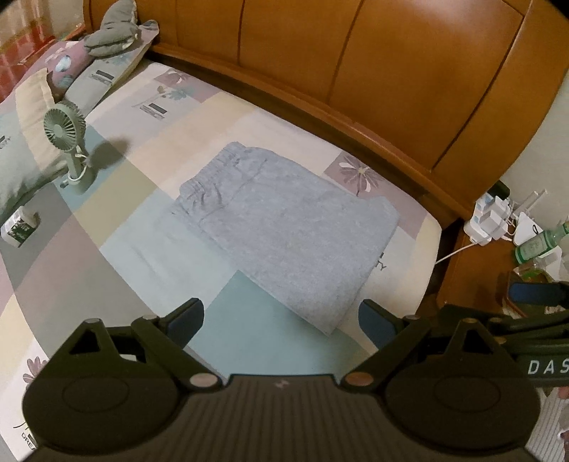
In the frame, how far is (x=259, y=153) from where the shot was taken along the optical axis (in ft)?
1.601

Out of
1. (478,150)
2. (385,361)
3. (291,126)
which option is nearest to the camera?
(385,361)

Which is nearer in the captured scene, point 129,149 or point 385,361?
point 385,361

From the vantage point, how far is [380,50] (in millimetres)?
356

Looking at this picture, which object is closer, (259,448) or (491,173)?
(259,448)

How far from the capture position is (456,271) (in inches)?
17.43

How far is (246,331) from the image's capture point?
0.400 m

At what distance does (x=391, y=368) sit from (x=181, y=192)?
1.483ft

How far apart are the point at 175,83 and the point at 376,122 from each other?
582 millimetres

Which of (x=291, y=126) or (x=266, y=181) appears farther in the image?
(x=291, y=126)

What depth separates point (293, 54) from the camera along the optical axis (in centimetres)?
46.3

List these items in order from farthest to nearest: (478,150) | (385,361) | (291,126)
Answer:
(291,126)
(478,150)
(385,361)

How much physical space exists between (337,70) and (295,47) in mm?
104

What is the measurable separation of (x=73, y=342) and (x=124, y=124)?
0.693 metres

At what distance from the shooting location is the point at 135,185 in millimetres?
491

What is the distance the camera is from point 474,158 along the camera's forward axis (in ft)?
1.227

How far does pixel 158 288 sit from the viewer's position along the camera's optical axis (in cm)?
41.3

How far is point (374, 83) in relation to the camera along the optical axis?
412 millimetres

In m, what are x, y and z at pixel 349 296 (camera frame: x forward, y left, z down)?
(0.410, -0.110, 0.093)

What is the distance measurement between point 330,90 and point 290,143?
0.501ft

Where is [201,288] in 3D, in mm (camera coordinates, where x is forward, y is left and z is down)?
(422, 131, 82)

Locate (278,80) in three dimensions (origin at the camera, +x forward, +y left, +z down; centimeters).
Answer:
(54.0, 0.4, -37.0)

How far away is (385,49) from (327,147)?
10.54 inches
